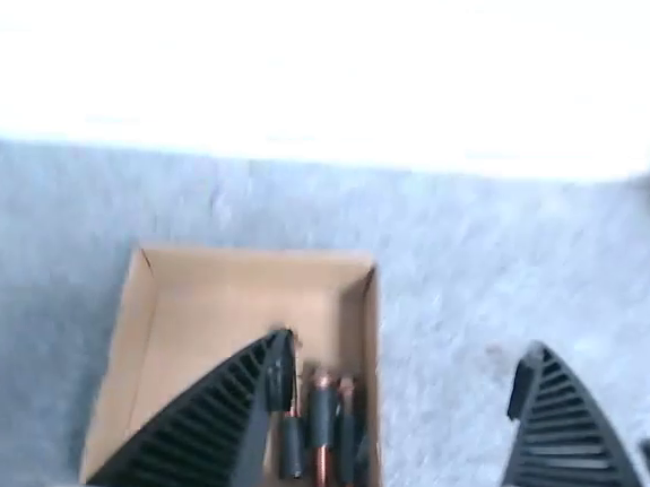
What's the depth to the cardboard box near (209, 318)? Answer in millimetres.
364 mm

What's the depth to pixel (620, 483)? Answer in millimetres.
82 mm

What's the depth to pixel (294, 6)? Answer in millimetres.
322 mm

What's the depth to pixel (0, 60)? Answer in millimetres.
368 mm

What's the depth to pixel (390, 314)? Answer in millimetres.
376 mm

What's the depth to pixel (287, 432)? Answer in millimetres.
314 mm

